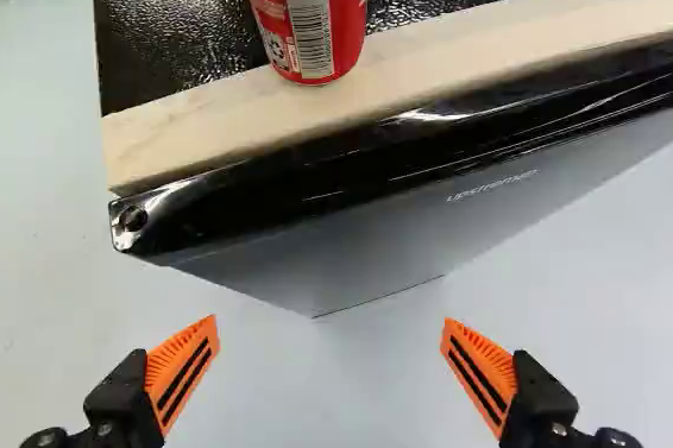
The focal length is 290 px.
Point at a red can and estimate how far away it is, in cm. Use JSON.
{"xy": [310, 19], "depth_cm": 13.1}
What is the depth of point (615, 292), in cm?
90.4
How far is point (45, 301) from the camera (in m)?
0.96
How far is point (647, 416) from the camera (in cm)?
81.2
